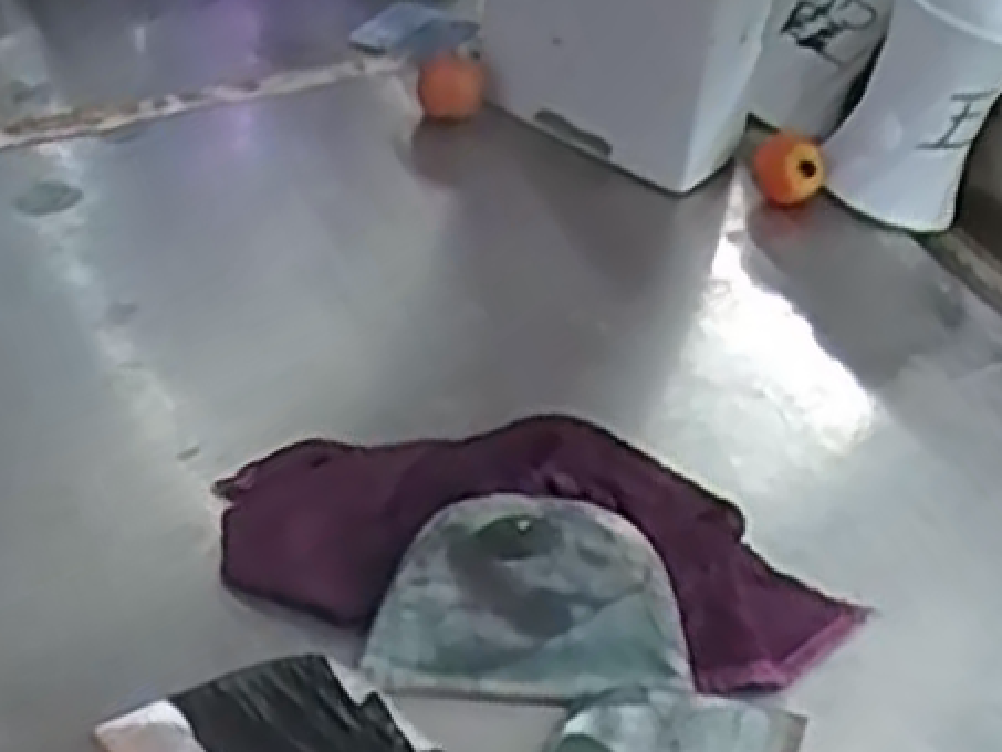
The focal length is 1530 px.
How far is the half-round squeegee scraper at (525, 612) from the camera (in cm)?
41.7
